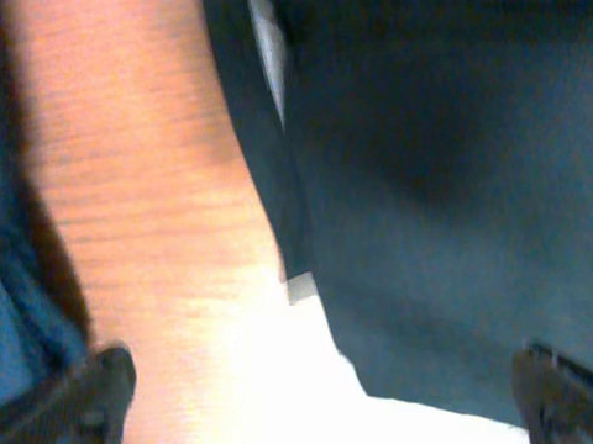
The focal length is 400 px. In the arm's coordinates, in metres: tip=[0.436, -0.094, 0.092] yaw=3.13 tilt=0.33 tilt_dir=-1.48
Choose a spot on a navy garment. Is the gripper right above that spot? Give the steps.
Navy garment: pixel (4, 339)
Going straight down, the gripper lands at: (329, 266)
Offset right in the picture: about -0.137 m
Offset up in the picture: about -0.027 m
Picture right, in the arm's axes = (cos(yaw), sin(yaw)) = (cos(3.13), sin(3.13)) = (-1.000, 0.012)
Picture up, in the arm's axes = (-sin(yaw), cos(yaw)) = (-0.012, -1.000)
Move = offset right * picture right + offset up * picture up = -0.137 * (-1.000, 0.012) + (-0.027) * (-0.012, -1.000) = (0.137, 0.025) m
Target = tip + move = (0.436, -0.094) + (0.137, 0.025) = (0.573, -0.069) m
Length of the move = sqrt(0.137^2 + 0.025^2) = 0.139 m
Lined up (within 0.02 m)? 0.139 >= 0.02, so no
